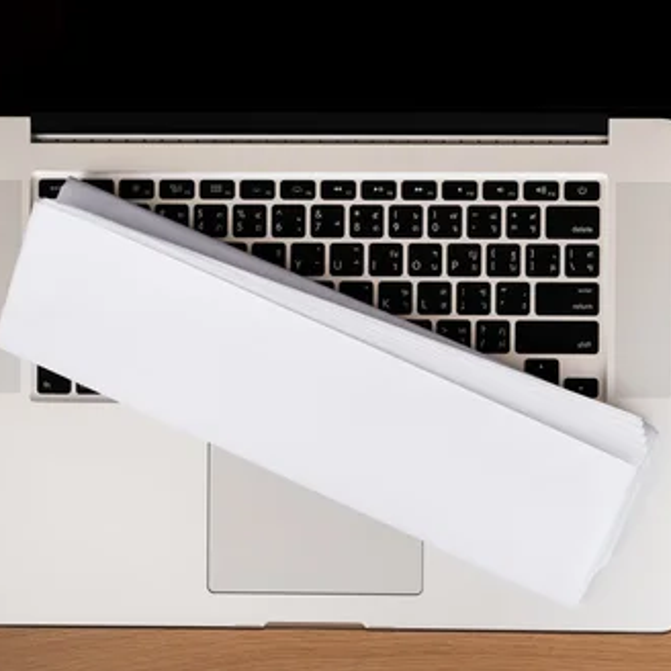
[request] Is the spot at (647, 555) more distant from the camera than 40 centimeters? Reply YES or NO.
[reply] YES
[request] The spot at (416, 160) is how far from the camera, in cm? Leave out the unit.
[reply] 96.3
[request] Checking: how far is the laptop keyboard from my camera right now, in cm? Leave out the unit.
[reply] 95.9
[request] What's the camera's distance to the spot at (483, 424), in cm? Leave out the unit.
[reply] 93.4
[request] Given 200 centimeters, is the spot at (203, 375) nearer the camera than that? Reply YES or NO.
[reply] YES
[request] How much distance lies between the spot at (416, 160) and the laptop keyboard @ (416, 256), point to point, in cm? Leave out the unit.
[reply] 4.7
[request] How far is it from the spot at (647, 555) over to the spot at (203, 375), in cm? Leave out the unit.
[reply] 23.1
